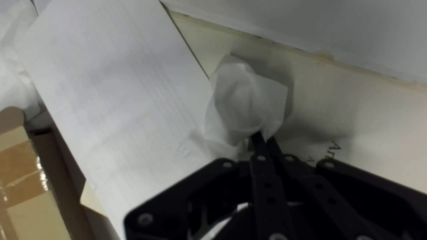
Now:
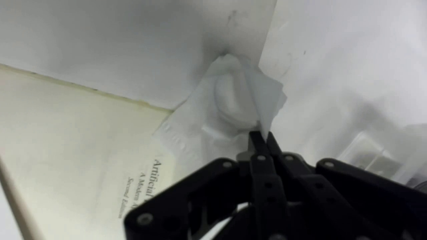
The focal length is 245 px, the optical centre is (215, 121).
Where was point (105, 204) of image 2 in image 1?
hidden
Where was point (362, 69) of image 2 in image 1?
out of view
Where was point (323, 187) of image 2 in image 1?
on the gripper
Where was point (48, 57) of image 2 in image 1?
out of view
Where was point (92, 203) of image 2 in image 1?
hidden
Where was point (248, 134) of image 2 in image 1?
moved
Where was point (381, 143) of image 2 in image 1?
out of view
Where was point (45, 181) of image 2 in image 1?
[190, 152]
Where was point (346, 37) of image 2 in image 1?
out of view
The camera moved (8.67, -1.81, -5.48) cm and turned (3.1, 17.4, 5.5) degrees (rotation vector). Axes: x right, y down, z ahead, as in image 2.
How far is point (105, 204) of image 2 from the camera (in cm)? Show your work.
In image 1: hidden, so can't triangulate
Estimated depth ≈ 23.9 cm
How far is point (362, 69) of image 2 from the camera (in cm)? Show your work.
In image 1: out of view, so can't triangulate
Estimated depth ≈ 27.1 cm
